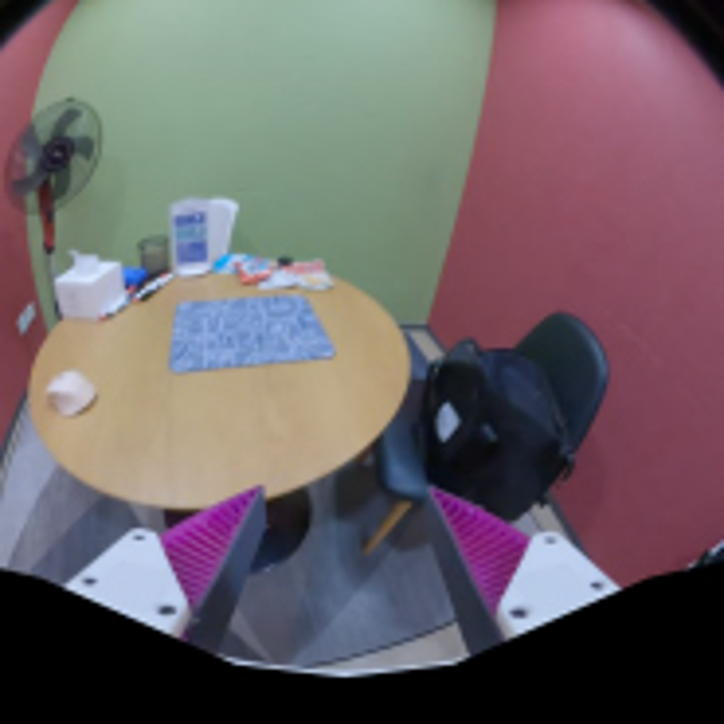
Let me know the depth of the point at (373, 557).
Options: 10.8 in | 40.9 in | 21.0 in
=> 40.9 in
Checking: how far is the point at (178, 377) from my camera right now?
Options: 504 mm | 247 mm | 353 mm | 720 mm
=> 504 mm
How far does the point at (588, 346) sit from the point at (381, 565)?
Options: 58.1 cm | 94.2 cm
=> 94.2 cm
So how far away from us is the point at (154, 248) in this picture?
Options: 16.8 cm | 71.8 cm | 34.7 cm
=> 71.8 cm
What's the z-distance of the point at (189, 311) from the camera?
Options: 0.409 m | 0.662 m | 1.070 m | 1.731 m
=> 0.662 m
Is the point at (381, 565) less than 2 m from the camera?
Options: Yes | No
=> Yes
